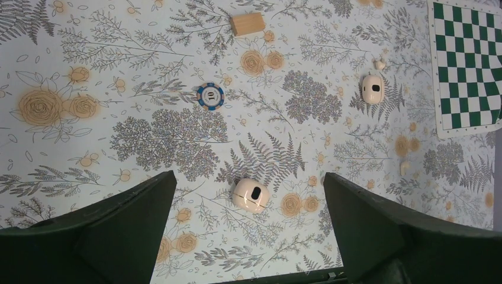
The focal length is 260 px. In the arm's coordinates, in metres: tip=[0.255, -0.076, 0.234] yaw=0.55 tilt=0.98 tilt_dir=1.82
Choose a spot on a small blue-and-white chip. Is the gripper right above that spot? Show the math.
Small blue-and-white chip: pixel (210, 96)
Spot straight below the gripper: (184, 164)
Offset right in the picture ≈ 0.034 m
Offset up in the picture ≈ 0.098 m
Picture right, in the arm's axes = (cos(yaw), sin(yaw)) = (cos(0.55), sin(0.55)) = (0.853, 0.523)
Picture up, in the arm's axes = (-sin(yaw), cos(yaw)) = (-0.523, 0.853)
Move = offset right * picture right + offset up * picture up = 0.034 * (0.853, 0.523) + 0.098 * (-0.523, 0.853) = (-0.022, 0.101) m
New position = tip + move = (0.255, -0.076) + (-0.022, 0.101) = (0.233, 0.025) m
Distance to move = sqrt((-0.022)^2 + 0.101^2) = 0.103 m
Lined up (within 0.02 m)? 0.103 >= 0.02, so no
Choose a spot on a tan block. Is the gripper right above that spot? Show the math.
Tan block: pixel (247, 24)
Spot straight below the gripper: (184, 164)
Offset right in the picture ≈ 0.088 m
Offset up in the picture ≈ 0.213 m
Picture right, in the arm's axes = (cos(yaw), sin(yaw)) = (cos(0.55), sin(0.55)) = (0.853, 0.523)
Picture up, in the arm's axes = (-sin(yaw), cos(yaw)) = (-0.523, 0.853)
Move = offset right * picture right + offset up * picture up = 0.088 * (0.853, 0.523) + 0.213 * (-0.523, 0.853) = (-0.036, 0.228) m
New position = tip + move = (0.255, -0.076) + (-0.036, 0.228) = (0.219, 0.152) m
Distance to move = sqrt((-0.036)^2 + 0.228^2) = 0.231 m
Lined up (within 0.02 m)? 0.231 >= 0.02, so no
